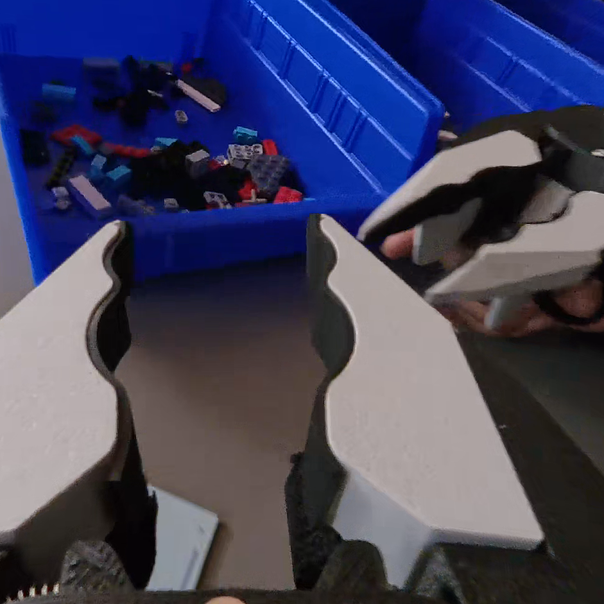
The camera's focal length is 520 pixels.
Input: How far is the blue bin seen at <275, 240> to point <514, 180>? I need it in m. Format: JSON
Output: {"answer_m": 0.116}
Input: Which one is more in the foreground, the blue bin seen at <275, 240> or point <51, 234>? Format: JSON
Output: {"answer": "point <51, 234>"}
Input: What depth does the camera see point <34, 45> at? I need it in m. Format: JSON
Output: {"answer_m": 0.388}
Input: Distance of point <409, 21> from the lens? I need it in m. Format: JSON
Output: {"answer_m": 0.559}
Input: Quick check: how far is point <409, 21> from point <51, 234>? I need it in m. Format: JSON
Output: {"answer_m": 0.491}
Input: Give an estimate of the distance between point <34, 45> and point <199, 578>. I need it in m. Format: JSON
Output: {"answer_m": 0.412}
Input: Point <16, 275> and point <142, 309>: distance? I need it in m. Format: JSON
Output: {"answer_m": 0.069}
